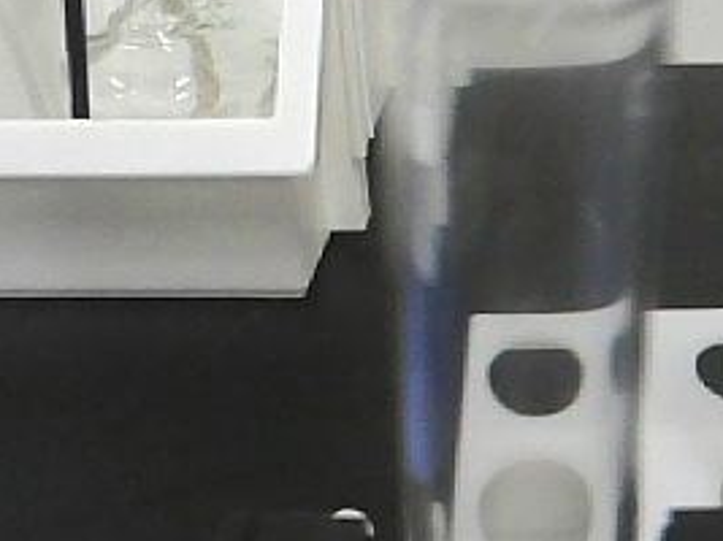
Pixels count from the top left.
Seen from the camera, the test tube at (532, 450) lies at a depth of 4 inches.
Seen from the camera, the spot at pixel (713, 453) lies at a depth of 7 inches.
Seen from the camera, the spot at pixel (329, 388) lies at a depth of 15 inches.
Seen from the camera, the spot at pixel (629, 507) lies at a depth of 4 inches.
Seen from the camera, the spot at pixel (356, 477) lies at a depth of 14 inches.
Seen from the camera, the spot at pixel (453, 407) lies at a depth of 4 inches.
